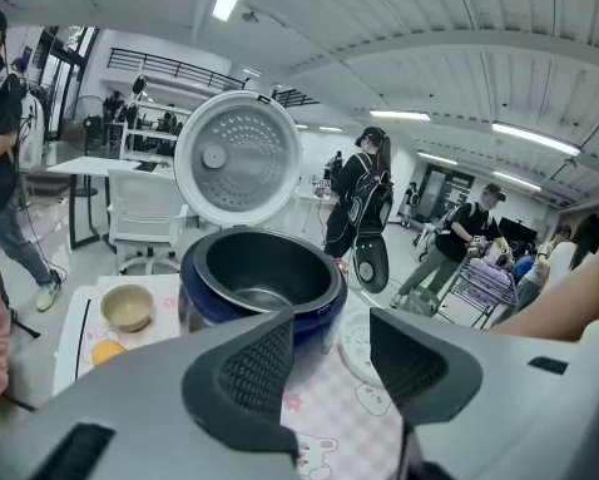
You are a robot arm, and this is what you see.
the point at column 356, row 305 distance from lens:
24 inches
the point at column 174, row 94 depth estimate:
92 inches
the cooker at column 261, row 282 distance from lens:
17 inches
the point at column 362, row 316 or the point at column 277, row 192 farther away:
the point at column 362, row 316
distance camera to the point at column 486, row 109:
64 inches
